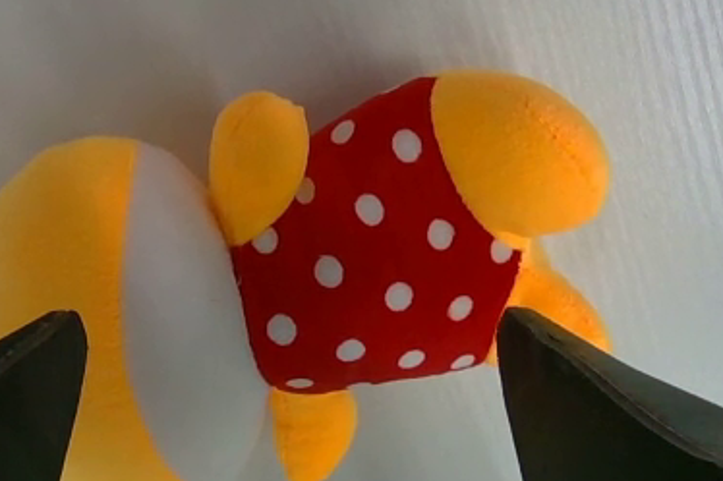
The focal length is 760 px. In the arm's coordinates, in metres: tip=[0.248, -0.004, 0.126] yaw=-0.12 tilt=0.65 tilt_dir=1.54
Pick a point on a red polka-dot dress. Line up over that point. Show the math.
Red polka-dot dress: pixel (360, 261)
Going straight down, the gripper lands at: (301, 268)
Gap right in the picture ≈ 0.015 m
Gap up in the picture ≈ 0.002 m
Picture right, in the arm's axes = (cos(yaw), sin(yaw)) = (cos(-0.12), sin(-0.12)) = (0.993, -0.120)
Picture up, in the arm's axes = (-sin(yaw), cos(yaw)) = (0.120, 0.993)
Move = gap right * picture right + gap up * picture up = 0.015 * (0.993, -0.120) + 0.002 * (0.120, 0.993) = (0.015, 0.000) m
Goal = tip + move = (0.248, -0.004) + (0.015, 0.000) = (0.263, -0.004) m
Distance to move = sqrt(0.015^2 + 0.000^2) = 0.015 m
Lined up already (within 0.02 m)? 0.015 < 0.02, so yes
